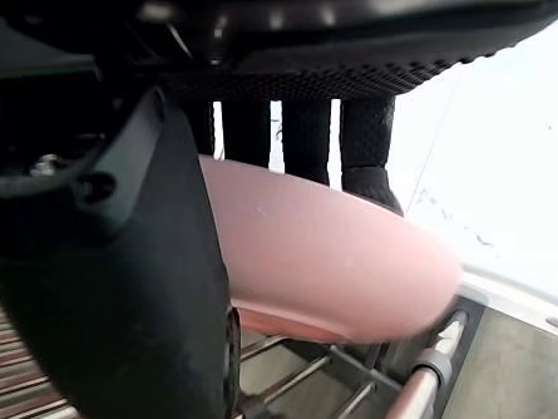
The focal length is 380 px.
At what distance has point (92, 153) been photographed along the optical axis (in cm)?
4.6

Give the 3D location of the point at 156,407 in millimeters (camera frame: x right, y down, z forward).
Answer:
(-20, 32, 61)

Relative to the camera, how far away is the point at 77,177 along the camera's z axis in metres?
0.043

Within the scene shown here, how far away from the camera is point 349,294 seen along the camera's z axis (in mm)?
84

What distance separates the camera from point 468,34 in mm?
52

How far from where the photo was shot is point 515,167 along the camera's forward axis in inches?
13.55

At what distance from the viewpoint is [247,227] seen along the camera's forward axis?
0.076 meters

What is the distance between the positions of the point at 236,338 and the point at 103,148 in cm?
4.7

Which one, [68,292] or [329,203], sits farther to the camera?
[329,203]

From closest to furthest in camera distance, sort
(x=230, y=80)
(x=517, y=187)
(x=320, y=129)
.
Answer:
1. (x=230, y=80)
2. (x=320, y=129)
3. (x=517, y=187)

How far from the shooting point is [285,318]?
0.085 meters

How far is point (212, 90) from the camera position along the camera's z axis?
8.2 centimetres

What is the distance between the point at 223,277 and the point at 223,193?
0.017 metres

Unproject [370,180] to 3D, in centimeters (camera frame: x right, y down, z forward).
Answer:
(2.8, -0.9, 11.5)

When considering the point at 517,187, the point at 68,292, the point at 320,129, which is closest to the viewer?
the point at 68,292

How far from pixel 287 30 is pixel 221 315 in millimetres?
48

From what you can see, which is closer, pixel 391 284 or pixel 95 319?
pixel 95 319

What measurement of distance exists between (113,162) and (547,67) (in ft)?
1.347

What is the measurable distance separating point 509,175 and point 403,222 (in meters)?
0.319

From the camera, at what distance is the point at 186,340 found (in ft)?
0.191

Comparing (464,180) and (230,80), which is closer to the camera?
(230,80)

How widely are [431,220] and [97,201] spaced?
373 millimetres

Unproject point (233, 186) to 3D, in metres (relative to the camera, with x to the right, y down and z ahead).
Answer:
(-0.009, -0.005, 0.076)
